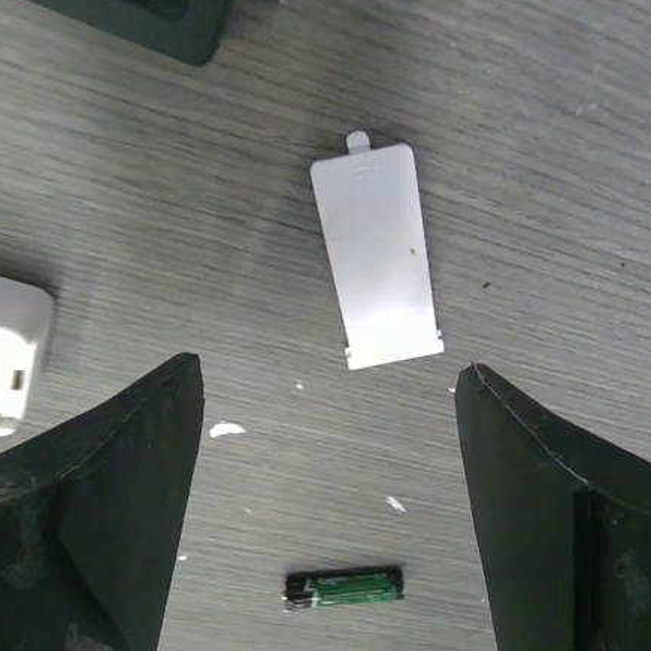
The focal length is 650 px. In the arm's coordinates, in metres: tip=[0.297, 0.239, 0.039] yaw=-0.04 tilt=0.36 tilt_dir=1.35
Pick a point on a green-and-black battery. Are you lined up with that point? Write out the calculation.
Green-and-black battery: pixel (357, 584)
Spot straight below the gripper: (323, 309)
Error right in the picture ≈ 0.011 m
Error up in the picture ≈ -0.116 m
Picture right, in the arm's axes = (cos(yaw), sin(yaw)) = (cos(-0.04), sin(-0.04)) = (0.999, -0.040)
Picture up, in the arm's axes = (-sin(yaw), cos(yaw)) = (0.040, 0.999)
Move = error right × picture right + error up × picture up = 0.011 × (0.999, -0.040) + (-0.116) × (0.040, 0.999) = (0.006, -0.116) m
New position = tip + move = (0.297, 0.239) + (0.006, -0.116) = (0.303, 0.123) m
Length of the move = √(0.006² + (-0.116)²) = 0.116 m
Lined up (within 0.02 m)? 0.116 ≥ 0.02, so no
